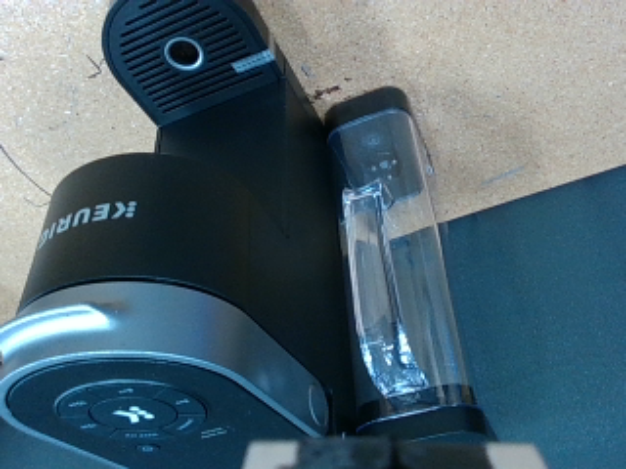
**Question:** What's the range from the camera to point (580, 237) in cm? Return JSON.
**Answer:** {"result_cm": 60.3}

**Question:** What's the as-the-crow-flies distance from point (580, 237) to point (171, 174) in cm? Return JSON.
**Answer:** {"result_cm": 45.3}

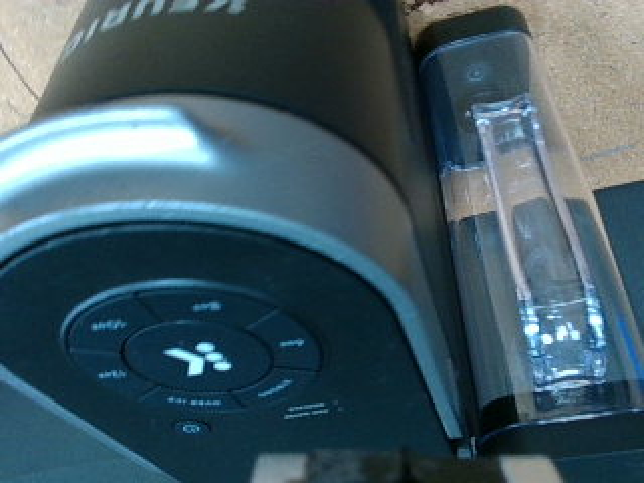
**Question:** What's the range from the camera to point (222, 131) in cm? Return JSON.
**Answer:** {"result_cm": 13.1}

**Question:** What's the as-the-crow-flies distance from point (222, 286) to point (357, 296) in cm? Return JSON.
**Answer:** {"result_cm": 3.1}

